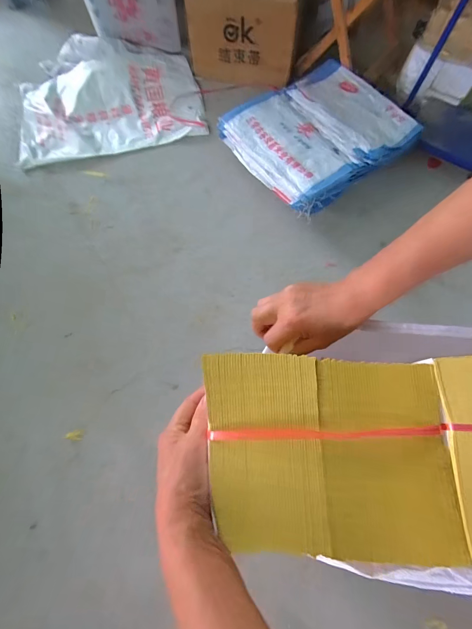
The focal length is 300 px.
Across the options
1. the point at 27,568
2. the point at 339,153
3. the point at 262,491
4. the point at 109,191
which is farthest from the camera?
the point at 109,191

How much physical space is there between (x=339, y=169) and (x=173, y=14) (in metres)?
1.060

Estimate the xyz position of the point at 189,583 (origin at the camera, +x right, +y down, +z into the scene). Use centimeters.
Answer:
(-3.2, 18.5, 20.3)

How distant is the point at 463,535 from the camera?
9.40 inches

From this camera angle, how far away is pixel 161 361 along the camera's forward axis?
108.8cm

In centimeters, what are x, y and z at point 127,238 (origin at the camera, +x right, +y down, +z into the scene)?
(-45.1, -31.5, 122.5)

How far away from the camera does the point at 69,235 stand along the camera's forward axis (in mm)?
1208

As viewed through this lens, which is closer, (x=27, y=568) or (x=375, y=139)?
(x=27, y=568)

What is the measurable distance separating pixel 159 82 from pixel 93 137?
41.7 centimetres

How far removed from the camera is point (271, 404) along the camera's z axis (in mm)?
268

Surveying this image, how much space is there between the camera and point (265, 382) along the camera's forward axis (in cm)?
27.5

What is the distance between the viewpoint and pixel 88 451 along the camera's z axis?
1015mm

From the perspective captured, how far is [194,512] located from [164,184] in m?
1.293

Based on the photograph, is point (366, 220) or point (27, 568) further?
point (366, 220)

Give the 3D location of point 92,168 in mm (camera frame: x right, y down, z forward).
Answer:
(-641, -652, 1318)

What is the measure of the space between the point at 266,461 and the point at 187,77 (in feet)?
5.703

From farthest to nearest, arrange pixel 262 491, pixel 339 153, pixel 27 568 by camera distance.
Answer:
pixel 339 153, pixel 27 568, pixel 262 491

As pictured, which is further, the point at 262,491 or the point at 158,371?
the point at 158,371

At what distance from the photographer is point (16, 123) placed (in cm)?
141.3

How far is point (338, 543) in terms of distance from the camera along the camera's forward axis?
0.239m

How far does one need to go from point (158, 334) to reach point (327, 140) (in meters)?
1.012

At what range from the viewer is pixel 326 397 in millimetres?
275

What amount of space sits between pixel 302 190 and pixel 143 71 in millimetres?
1011
